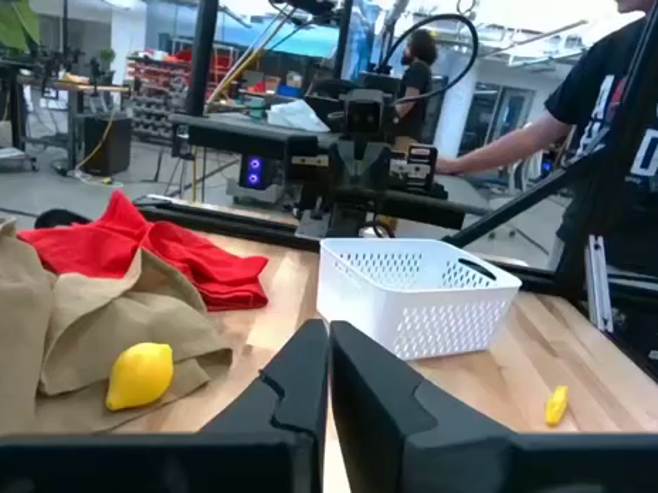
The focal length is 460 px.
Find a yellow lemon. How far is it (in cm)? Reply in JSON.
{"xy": [141, 376], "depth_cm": 32.5}
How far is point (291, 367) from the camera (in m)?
0.078
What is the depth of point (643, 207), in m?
0.755
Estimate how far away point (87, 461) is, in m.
0.035
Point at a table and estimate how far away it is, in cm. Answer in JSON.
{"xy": [594, 361], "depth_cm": 50.6}
